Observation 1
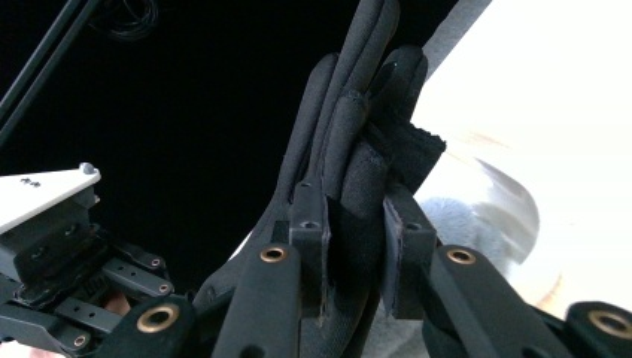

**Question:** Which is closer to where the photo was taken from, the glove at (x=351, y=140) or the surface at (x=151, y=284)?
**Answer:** the glove at (x=351, y=140)

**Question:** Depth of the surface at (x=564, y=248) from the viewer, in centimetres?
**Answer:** 23.4 cm

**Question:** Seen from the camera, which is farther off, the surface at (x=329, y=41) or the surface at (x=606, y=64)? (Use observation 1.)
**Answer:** the surface at (x=329, y=41)

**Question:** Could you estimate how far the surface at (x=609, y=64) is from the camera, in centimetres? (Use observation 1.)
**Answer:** 27.2 cm

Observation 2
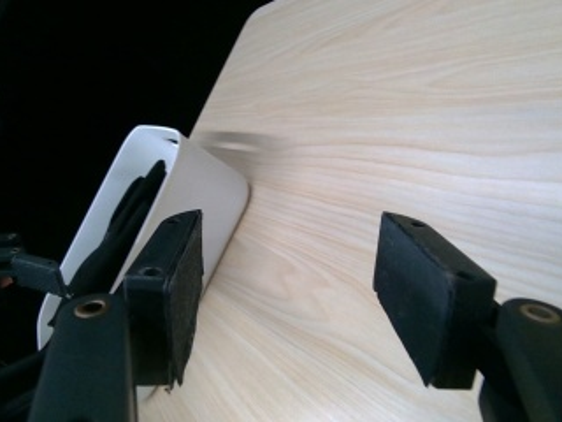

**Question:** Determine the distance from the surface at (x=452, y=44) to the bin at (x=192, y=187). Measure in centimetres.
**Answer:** 23.3 cm

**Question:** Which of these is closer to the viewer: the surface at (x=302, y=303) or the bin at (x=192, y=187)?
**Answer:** the surface at (x=302, y=303)

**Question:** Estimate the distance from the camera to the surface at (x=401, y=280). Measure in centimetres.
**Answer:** 9.2 cm

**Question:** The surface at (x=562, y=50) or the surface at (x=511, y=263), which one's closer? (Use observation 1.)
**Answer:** the surface at (x=511, y=263)

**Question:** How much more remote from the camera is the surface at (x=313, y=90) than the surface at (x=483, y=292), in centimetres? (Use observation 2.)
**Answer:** 31.8 cm

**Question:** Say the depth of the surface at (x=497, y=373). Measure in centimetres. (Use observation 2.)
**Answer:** 6.7 cm

